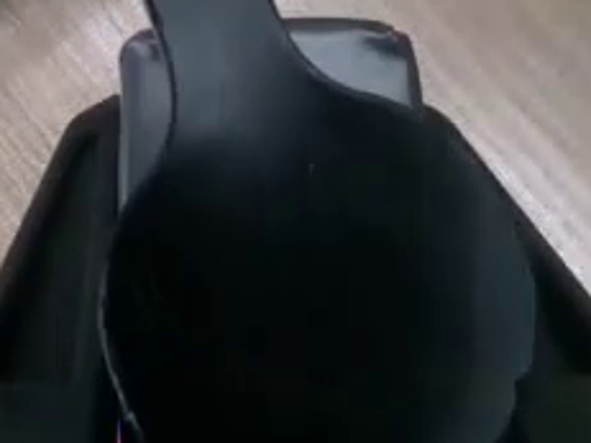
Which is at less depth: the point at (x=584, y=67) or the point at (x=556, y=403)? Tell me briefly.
The nearer one is the point at (x=556, y=403).
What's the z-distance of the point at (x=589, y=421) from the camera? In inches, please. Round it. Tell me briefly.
Maybe 3 inches.
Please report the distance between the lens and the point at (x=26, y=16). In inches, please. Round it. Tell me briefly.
Somewhere near 10 inches.
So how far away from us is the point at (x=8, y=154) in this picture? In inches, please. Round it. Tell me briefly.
About 10 inches.
